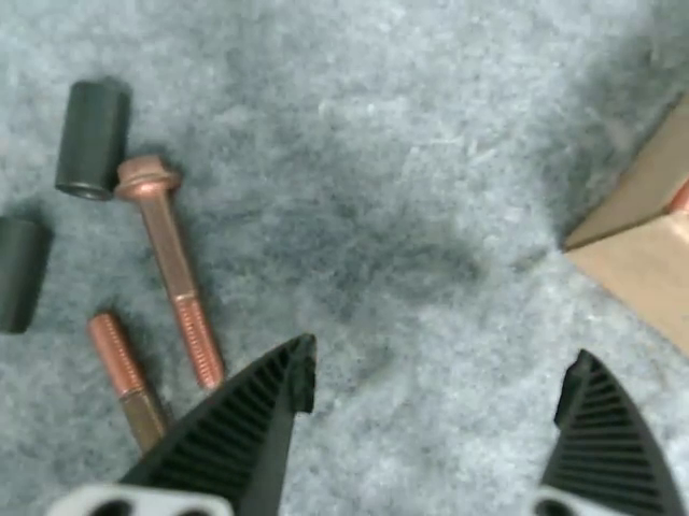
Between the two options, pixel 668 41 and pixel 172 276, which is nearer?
pixel 172 276

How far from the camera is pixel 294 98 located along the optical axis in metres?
0.17

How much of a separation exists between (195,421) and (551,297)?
0.12 meters

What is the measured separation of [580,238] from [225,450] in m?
0.12

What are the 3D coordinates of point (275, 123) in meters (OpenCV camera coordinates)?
(-0.028, -0.046, 0.163)

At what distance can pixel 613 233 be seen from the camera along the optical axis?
5.12 inches

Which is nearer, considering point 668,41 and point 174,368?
point 174,368

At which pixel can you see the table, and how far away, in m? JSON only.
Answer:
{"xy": [431, 161], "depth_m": 0.163}

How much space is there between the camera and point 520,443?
0.15m

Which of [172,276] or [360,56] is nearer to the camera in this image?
[172,276]

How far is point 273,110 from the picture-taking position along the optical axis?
0.16 meters

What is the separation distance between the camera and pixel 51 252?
15.4 cm

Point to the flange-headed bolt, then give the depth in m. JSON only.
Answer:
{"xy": [173, 282], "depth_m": 0.147}

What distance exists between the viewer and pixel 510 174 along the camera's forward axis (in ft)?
0.54

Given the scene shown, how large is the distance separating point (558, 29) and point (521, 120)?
0.123 ft

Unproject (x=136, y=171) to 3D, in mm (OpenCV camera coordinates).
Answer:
(-66, -26, 146)

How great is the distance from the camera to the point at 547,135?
0.17m

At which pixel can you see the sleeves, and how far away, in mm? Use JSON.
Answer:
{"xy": [92, 141], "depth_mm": 148}

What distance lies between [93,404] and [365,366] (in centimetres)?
8.4

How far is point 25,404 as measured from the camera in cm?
14.8
